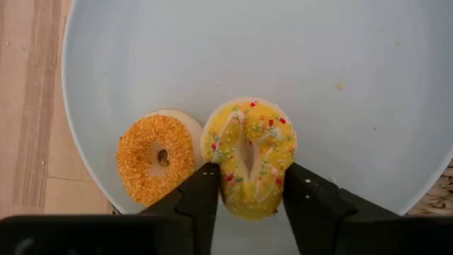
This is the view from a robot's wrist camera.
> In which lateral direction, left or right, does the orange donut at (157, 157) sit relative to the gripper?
Going by the photo, left.
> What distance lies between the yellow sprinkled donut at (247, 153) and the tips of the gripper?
Estimated at 16 millimeters.
